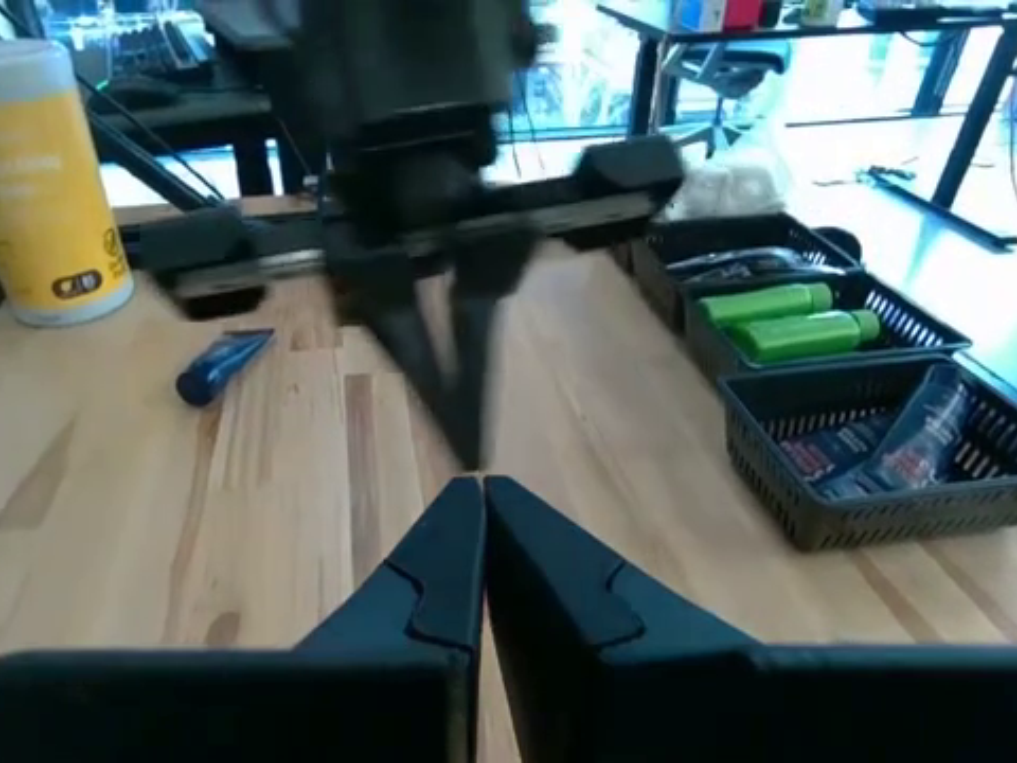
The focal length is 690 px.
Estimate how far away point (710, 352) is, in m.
0.490
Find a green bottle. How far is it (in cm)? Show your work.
Location: (799, 297)
Edges: (705, 313), (831, 294)
Apparent span = sqrt((831 - 705)^2 + (313 - 294)^2) = 127 px
True span: about 9.5 cm
Distance = focal length * true span / apparent span = 690 * 9.5 / 127 = 51.6 cm
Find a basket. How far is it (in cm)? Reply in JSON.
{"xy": [818, 403], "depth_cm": 43.3}
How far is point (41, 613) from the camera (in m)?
0.354
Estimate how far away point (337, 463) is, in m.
0.444
